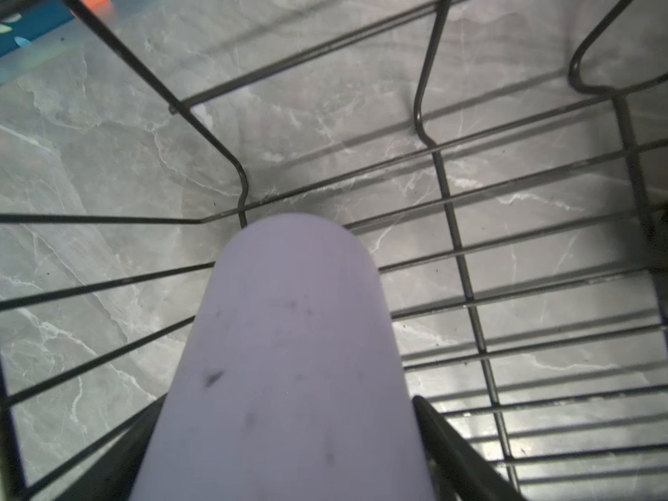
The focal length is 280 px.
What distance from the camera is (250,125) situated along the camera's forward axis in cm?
17.8

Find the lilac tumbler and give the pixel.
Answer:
(290, 347)

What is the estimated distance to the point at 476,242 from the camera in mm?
173

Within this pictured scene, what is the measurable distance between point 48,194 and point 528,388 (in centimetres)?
34.4

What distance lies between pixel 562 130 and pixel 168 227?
0.791 ft

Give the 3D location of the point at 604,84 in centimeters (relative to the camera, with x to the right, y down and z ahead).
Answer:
(13.9, -8.1, 17.0)

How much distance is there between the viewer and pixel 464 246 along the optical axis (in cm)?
17.3

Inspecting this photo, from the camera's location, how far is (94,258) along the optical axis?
183 mm

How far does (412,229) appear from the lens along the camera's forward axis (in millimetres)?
174

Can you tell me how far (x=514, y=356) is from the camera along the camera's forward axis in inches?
6.82

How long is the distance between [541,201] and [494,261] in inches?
1.52

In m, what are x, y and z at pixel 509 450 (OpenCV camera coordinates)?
(0.098, 0.106, 0.175)

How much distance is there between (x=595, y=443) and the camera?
0.564 feet

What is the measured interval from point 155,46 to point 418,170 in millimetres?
195

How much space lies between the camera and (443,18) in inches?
4.46
